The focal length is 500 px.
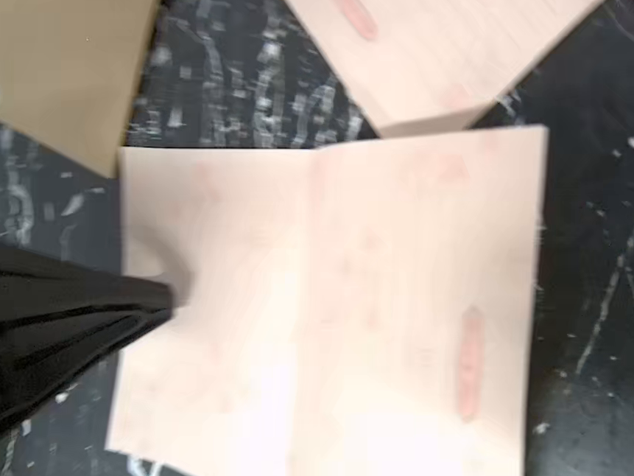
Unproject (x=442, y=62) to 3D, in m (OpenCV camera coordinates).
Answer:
(0.050, -0.064, 0.188)

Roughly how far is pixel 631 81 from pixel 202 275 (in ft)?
0.654

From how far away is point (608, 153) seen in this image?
0.153 metres

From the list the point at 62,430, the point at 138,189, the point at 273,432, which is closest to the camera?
the point at 273,432

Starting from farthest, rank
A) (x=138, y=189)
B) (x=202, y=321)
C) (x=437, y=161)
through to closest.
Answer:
1. (x=138, y=189)
2. (x=202, y=321)
3. (x=437, y=161)

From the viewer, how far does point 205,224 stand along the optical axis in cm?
25.4

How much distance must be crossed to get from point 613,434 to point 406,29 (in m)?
0.161

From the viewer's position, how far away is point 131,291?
0.219 metres

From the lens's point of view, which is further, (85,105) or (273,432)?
(85,105)

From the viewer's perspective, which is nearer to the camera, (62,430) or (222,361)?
(222,361)

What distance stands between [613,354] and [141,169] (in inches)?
9.43

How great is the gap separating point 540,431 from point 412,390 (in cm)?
4.9

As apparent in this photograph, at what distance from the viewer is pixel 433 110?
189mm

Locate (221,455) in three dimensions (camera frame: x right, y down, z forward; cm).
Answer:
(-4.1, 9.3, 23.9)

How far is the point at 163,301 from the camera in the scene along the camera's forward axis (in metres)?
0.230

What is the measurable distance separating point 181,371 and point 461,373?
142mm

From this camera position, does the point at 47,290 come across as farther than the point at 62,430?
No

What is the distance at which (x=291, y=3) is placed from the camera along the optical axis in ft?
0.763

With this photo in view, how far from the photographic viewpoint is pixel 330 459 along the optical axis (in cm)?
20.5

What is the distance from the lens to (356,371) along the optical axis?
20.0cm

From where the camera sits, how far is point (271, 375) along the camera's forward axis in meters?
0.226

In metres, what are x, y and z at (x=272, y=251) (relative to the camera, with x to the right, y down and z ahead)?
(-0.017, 0.006, 0.230)

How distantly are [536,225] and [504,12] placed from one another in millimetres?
76
